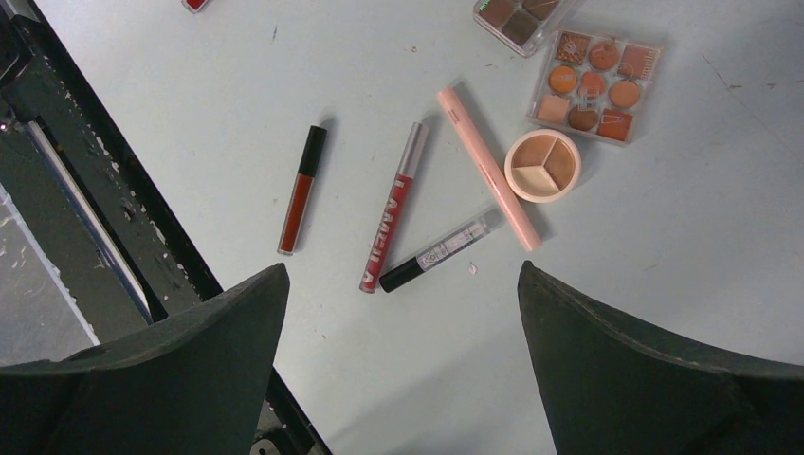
To drag the red gloss tube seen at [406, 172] away from the round compact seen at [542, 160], should I pull it leftward in the picture? Format: JSON
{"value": "yes"}
If you stood in front of the camera looking at it, would the round compact be on your left? Format: JSON
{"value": "yes"}
